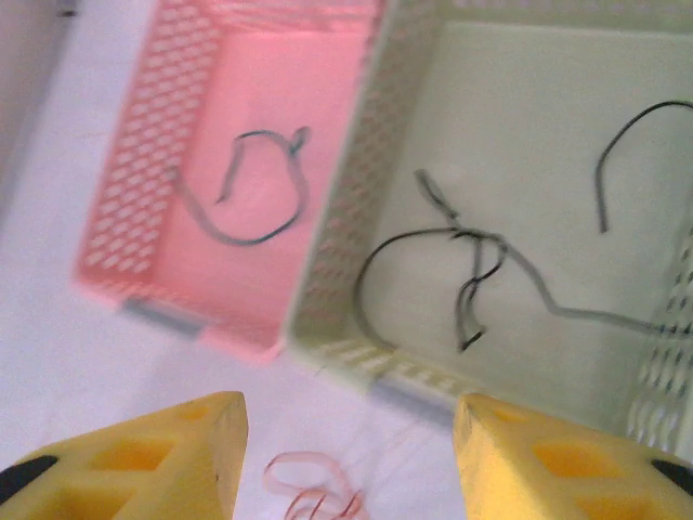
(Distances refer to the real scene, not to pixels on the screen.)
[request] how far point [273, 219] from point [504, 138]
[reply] 0.198 metres
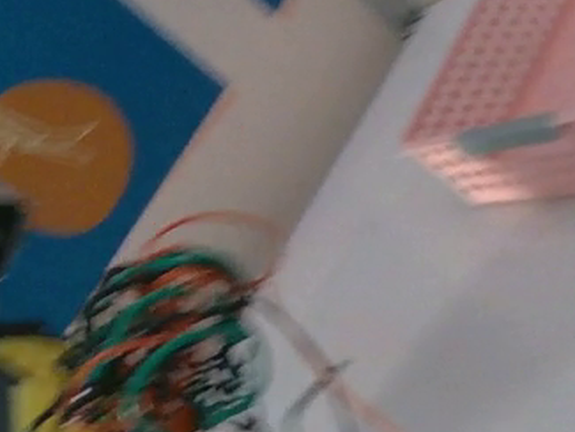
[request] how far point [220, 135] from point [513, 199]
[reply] 0.439 metres
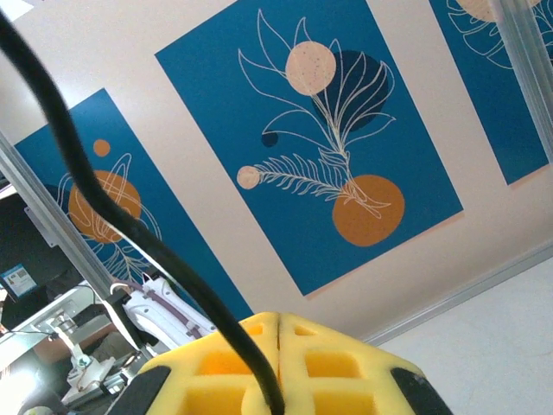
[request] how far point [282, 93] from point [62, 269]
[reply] 0.706 metres
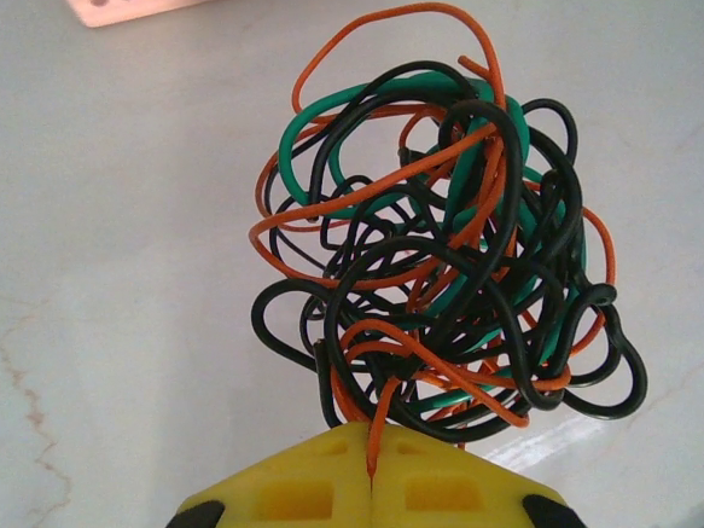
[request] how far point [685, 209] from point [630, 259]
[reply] 0.059 metres
